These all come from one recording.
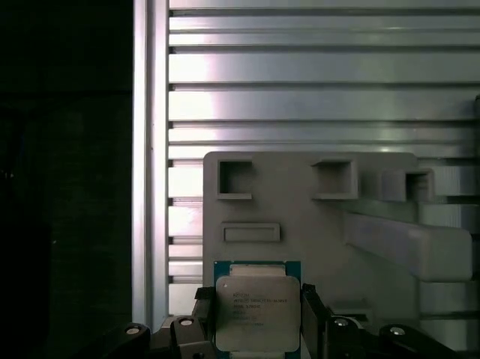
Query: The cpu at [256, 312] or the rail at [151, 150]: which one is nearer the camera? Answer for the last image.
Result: The cpu.
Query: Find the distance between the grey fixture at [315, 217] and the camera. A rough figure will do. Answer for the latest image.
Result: About 30cm.
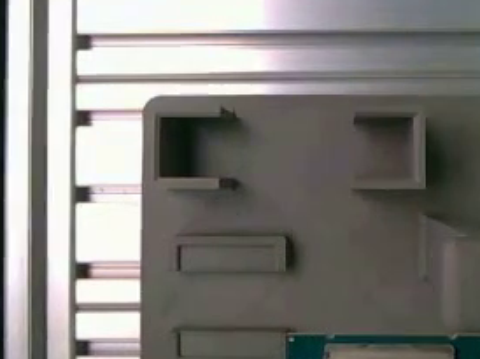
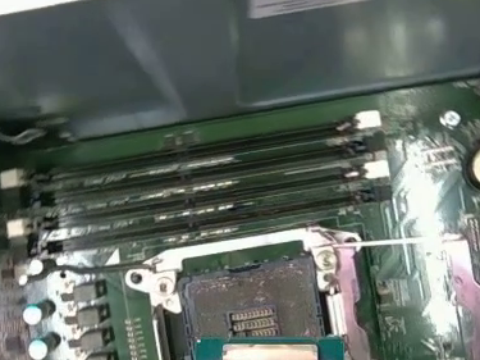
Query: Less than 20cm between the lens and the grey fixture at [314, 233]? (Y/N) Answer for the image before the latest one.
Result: N.
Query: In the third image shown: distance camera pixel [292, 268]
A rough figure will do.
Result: About 21cm.
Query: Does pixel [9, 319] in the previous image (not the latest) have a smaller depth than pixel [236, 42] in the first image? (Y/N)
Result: N.
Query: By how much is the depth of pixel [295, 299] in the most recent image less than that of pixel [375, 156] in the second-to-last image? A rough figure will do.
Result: 13cm.
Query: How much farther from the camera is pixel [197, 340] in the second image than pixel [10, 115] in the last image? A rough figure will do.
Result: 17cm.
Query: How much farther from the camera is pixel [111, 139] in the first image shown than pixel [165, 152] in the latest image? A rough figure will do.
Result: 91cm.
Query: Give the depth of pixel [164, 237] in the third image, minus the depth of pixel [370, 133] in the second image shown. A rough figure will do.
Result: -13cm.
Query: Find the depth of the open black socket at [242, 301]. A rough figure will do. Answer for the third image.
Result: About 21cm.
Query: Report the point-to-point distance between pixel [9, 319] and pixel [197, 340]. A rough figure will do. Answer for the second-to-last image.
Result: About 10cm.
